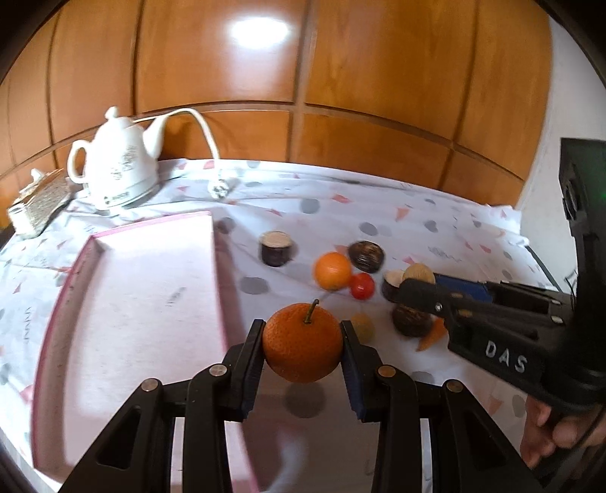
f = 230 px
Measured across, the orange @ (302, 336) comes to 35 mm.
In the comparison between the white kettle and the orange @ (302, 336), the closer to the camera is the orange.
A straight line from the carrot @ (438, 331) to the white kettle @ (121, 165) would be 506 mm long.
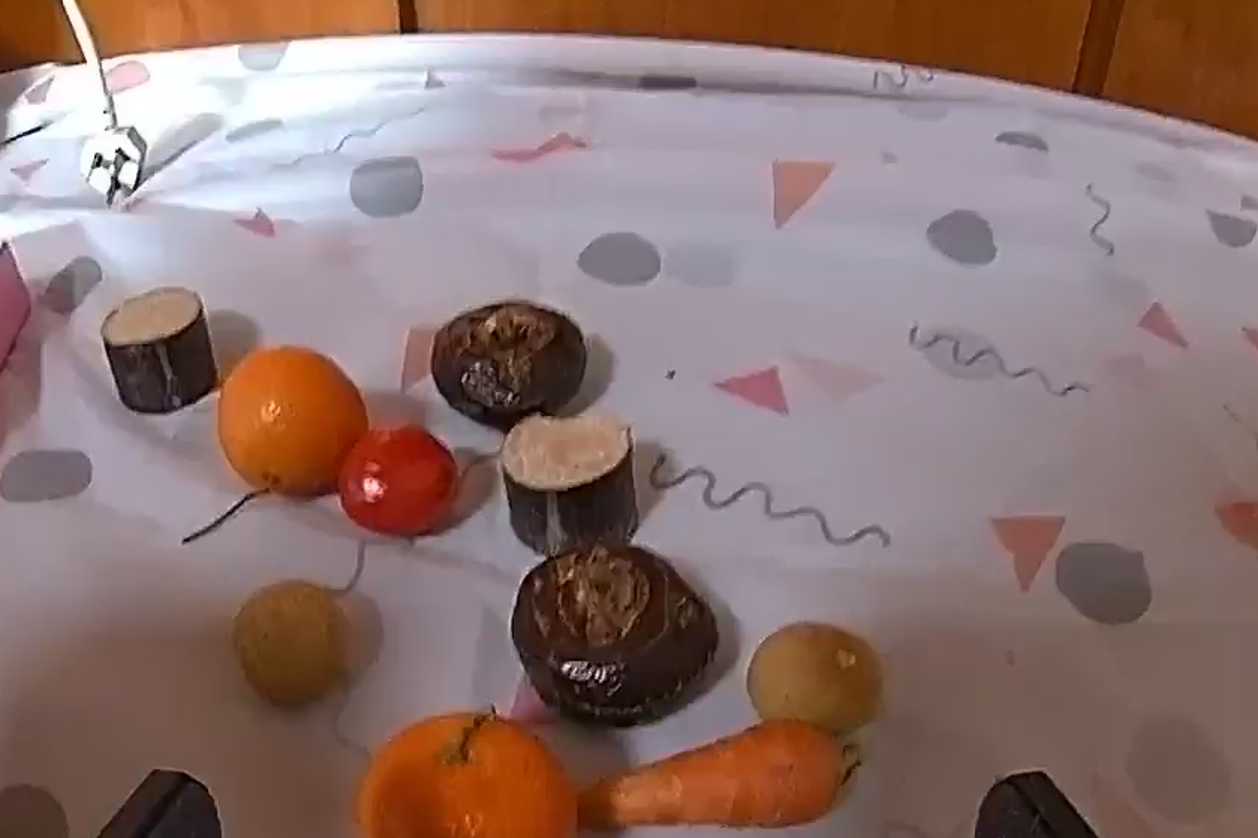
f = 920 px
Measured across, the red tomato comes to 30 mm.
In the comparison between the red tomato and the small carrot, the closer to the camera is the small carrot.
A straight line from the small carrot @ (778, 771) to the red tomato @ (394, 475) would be 117 mm long.
